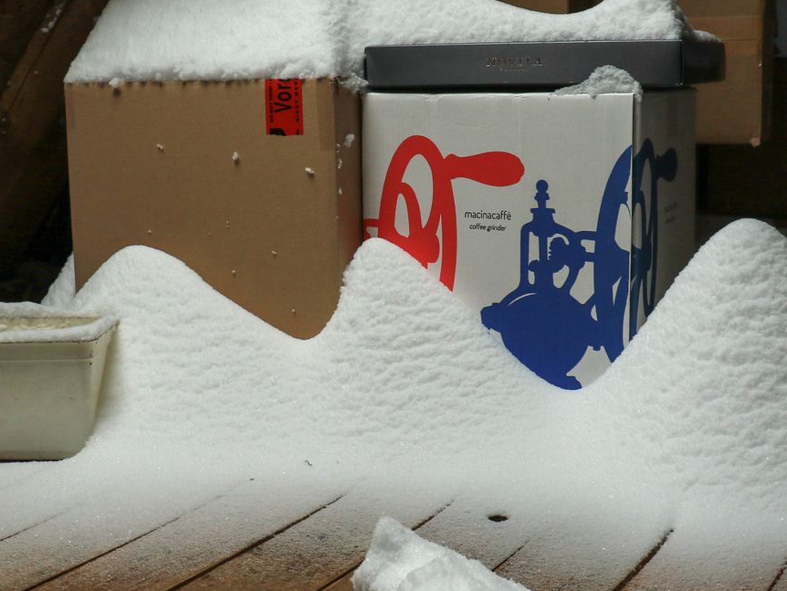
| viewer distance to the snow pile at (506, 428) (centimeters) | 166 |
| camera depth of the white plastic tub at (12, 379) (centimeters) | 169 |
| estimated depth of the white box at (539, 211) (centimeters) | 173 |
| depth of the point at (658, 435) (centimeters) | 158 |
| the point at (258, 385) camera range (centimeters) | 173 |
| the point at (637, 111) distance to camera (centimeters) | 167 |
